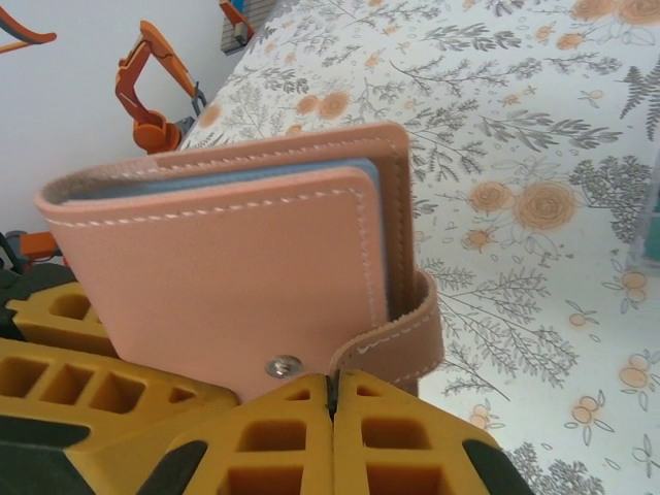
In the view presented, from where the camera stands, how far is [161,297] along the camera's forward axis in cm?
9.2

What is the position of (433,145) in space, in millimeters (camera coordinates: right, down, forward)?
(95, -94, 377)

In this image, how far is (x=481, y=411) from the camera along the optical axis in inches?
10.68

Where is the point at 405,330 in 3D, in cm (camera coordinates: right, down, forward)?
(1.8, 2.0, 9.7)

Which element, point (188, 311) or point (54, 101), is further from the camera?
point (54, 101)

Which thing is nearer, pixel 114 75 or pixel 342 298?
pixel 342 298

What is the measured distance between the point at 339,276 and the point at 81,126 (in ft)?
2.011

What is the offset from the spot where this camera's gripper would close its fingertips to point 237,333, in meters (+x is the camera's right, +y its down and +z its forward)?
(-0.023, -0.013, 0.004)

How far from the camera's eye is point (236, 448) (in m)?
0.065

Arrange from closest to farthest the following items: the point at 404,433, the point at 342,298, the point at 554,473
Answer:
the point at 404,433 → the point at 342,298 → the point at 554,473

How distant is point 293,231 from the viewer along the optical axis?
83mm

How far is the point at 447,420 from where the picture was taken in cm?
6.9

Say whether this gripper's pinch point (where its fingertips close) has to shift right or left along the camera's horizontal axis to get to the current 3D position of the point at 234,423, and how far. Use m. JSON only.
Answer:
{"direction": "left", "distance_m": 0.017}

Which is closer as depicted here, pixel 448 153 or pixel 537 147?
pixel 537 147

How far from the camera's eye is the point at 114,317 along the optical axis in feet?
0.315

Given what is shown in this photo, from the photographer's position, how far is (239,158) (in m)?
0.091

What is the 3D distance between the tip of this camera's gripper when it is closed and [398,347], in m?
0.019

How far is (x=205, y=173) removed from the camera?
0.306 ft

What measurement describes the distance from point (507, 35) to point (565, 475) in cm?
37.1

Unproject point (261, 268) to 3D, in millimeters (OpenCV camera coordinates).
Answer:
(-15, 5, 88)

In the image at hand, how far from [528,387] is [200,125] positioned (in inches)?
20.87

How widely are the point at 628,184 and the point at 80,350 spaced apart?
0.336m

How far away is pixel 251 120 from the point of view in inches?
21.05

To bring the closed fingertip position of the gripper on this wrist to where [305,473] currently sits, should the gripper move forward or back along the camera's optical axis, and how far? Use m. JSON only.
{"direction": "back", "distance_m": 0.038}

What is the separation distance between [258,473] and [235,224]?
0.045 meters

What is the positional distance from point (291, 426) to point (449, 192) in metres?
0.310

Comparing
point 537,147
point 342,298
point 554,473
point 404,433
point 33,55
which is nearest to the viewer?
point 404,433
